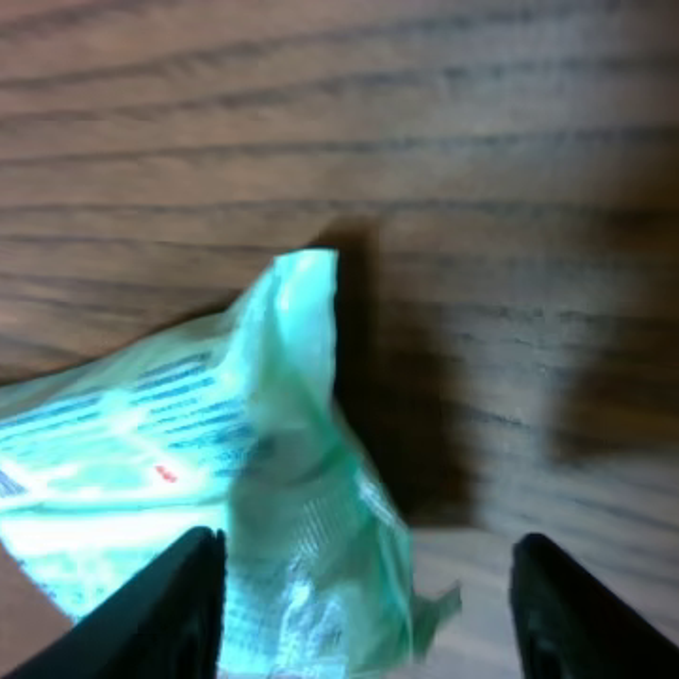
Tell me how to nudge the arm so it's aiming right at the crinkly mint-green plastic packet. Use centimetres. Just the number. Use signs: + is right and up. -3, 1
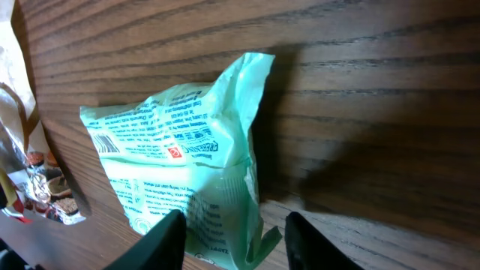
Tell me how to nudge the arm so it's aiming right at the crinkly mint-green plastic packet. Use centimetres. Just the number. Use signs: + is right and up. -2, 3
